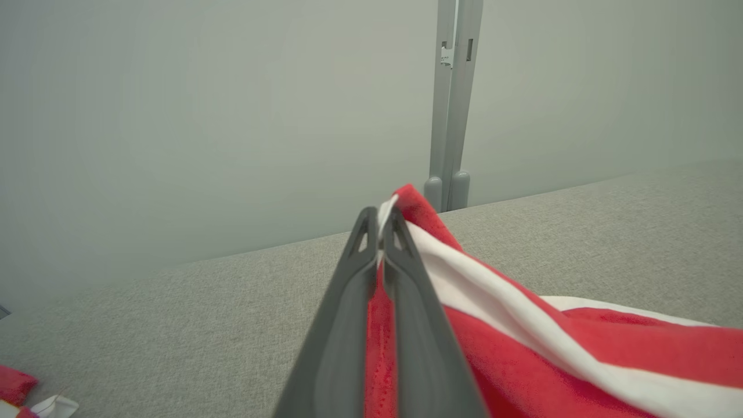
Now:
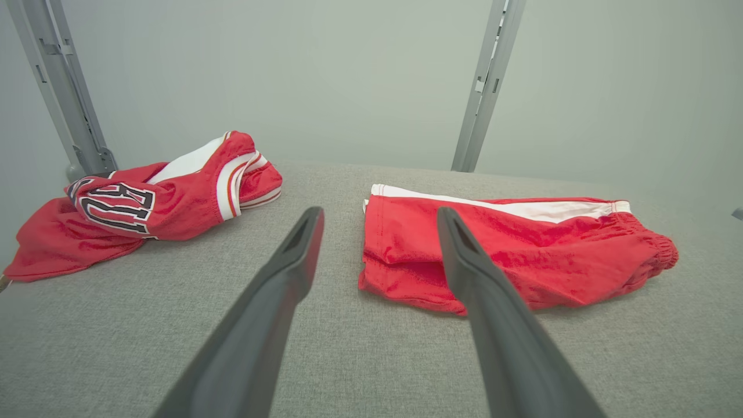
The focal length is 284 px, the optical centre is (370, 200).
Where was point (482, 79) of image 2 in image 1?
[448, 45]
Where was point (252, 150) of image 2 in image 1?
out of view
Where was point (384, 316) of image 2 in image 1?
out of view
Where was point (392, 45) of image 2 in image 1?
[303, 25]
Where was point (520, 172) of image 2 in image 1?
[519, 162]
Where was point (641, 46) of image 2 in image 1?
out of view
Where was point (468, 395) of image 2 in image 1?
out of view
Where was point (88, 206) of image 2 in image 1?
out of view
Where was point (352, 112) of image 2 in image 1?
[273, 138]
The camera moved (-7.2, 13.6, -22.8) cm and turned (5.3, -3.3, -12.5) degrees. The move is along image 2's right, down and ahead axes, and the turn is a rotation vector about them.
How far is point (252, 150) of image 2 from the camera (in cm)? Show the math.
Match in image 1: out of view, so can't triangulate
Depth ≈ 33.9 cm
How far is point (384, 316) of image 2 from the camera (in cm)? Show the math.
Match in image 1: out of view, so can't triangulate
Depth ≈ 23.3 cm
